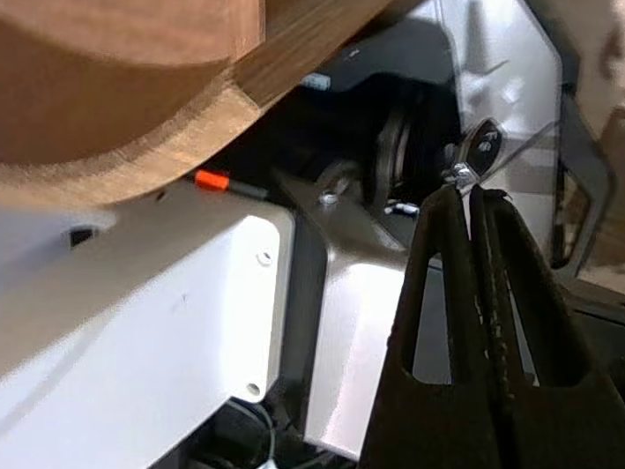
(1) Depth check: which is nearer the camera, the surface at column 124, row 48 or the surface at column 442, row 137?
Solution: The surface at column 124, row 48.
(2) Depth of the surface at column 82, row 43 from the viewer?
Solution: 32 cm.
(3) What is the depth value of the surface at column 68, row 377?
Solution: 25 cm.
(4) The surface at column 596, row 174 — depth?
Solution: 54 cm.
(5) Tell me: the surface at column 388, row 191 or the surface at column 33, row 114, which is nearer the camera?
Solution: The surface at column 33, row 114.
